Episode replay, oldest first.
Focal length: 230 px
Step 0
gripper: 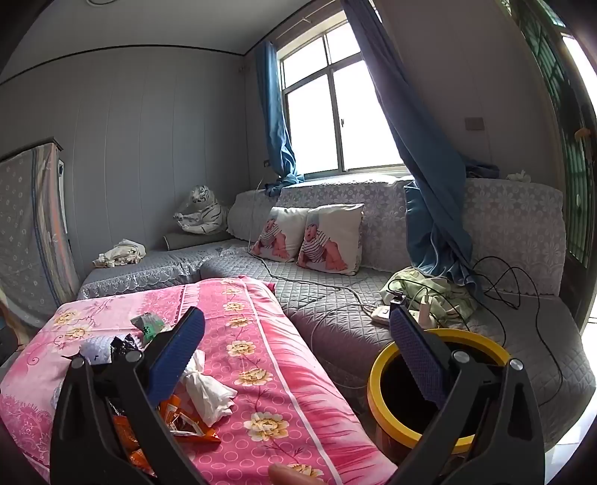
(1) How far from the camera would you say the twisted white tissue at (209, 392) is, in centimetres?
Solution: ~21 cm.
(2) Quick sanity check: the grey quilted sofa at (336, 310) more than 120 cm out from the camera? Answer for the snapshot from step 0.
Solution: No.
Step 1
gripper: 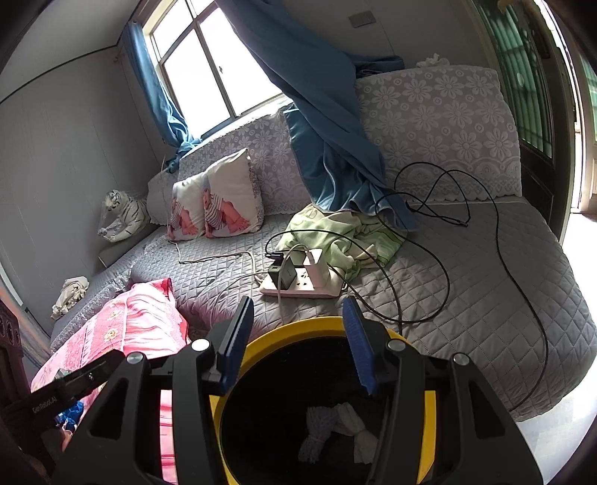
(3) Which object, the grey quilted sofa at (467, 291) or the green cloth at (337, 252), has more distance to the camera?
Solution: The green cloth.
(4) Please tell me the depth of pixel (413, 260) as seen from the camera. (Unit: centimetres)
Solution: ~47 cm.
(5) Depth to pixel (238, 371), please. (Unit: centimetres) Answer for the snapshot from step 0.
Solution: ~30 cm.
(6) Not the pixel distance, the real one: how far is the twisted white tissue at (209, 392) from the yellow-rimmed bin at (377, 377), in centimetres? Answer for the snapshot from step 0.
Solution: ~25 cm.
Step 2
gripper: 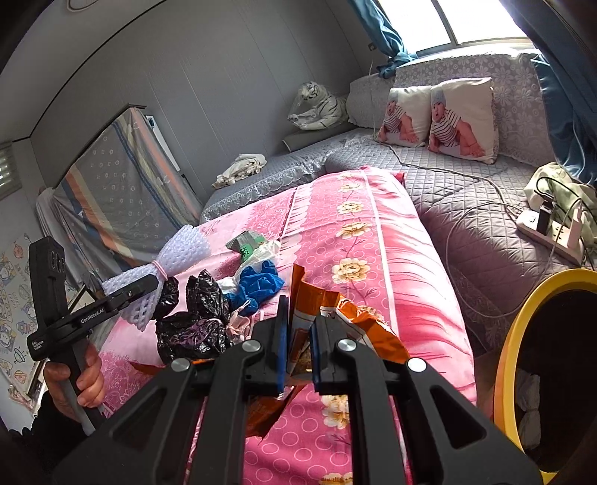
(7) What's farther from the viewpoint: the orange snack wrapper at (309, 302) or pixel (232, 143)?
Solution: Pixel (232, 143).
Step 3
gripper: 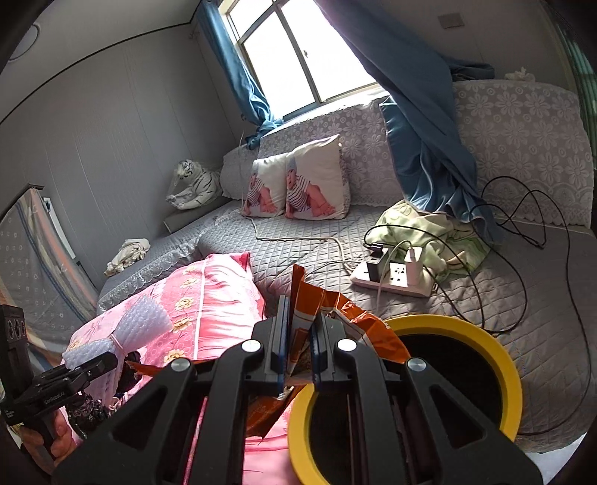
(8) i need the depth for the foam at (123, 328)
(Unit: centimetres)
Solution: ~18 cm.
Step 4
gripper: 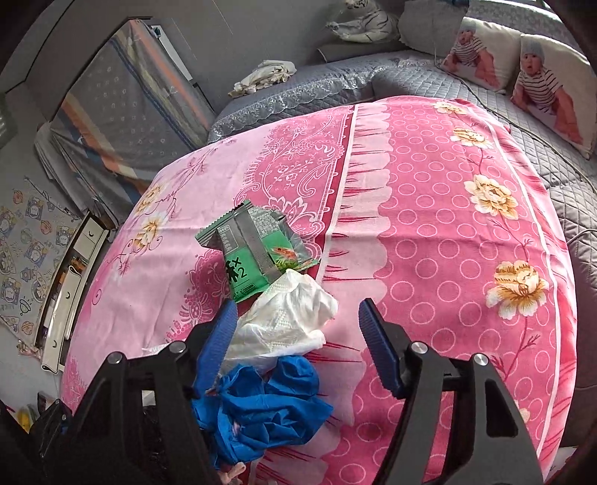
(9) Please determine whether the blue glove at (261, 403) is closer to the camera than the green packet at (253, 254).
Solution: Yes.
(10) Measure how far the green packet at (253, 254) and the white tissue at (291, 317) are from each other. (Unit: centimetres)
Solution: ~7 cm.
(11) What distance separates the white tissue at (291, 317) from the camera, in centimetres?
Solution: ~11 cm.
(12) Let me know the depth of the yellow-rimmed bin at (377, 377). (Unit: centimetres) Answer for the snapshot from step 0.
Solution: ~30 cm.
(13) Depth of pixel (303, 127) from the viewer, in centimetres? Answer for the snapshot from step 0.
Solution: ~218 cm.
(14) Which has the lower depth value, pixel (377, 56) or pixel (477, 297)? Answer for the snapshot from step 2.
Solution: Pixel (477, 297).
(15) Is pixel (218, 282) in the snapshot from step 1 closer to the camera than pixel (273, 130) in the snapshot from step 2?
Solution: Yes.
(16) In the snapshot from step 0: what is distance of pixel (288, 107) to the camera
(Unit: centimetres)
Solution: ~223 cm.
